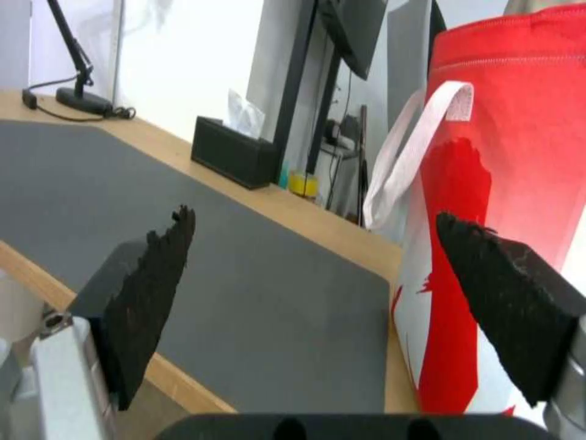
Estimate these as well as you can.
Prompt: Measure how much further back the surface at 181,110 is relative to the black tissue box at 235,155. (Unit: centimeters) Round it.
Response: around 17cm

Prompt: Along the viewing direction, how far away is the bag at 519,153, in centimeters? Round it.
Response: around 22cm

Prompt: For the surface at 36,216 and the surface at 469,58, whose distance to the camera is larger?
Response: the surface at 36,216

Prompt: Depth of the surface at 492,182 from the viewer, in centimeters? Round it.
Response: around 23cm

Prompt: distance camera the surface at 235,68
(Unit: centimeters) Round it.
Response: around 93cm

